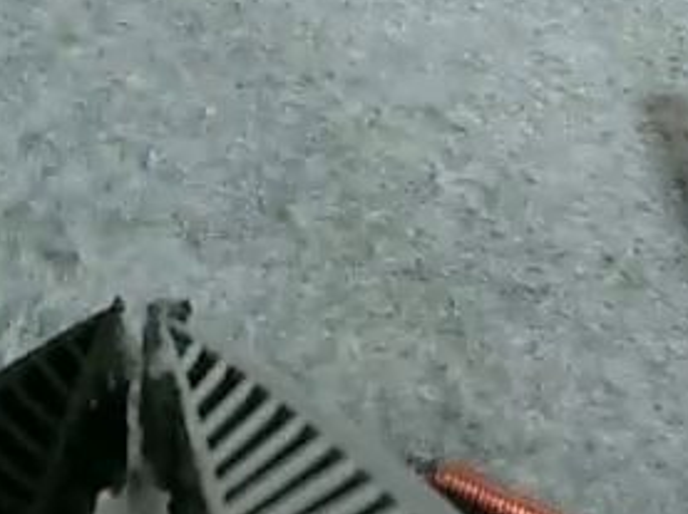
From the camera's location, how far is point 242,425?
0.112 metres

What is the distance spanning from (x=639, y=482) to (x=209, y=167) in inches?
4.95

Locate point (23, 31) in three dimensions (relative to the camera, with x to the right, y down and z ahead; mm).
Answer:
(-89, -63, 301)

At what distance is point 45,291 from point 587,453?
0.129 meters

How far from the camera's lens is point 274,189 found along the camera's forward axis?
0.961 ft

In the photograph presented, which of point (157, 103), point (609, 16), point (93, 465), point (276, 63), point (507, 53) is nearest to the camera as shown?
point (93, 465)

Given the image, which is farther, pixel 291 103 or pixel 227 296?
pixel 291 103

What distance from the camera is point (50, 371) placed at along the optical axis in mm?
121

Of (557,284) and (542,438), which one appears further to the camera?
(557,284)

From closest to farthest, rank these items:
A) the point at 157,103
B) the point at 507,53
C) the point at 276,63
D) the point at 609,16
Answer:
the point at 157,103
the point at 276,63
the point at 507,53
the point at 609,16

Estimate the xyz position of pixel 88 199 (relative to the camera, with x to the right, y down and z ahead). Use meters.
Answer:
(-0.062, -0.014, 0.267)

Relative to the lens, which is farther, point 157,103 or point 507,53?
point 507,53

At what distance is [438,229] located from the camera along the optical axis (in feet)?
1.001

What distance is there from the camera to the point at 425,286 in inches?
11.39

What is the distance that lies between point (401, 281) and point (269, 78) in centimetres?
7.7

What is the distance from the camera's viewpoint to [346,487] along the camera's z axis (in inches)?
4.02

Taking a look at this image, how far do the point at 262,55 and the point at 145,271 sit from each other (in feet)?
0.323

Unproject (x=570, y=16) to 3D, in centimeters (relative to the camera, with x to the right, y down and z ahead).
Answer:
(7.9, -8.5, 40.8)

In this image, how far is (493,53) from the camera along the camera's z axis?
0.374m

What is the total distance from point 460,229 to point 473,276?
1.7 cm

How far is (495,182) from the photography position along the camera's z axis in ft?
1.075

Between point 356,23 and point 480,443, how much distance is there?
152mm

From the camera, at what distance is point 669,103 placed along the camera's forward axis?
1.279ft
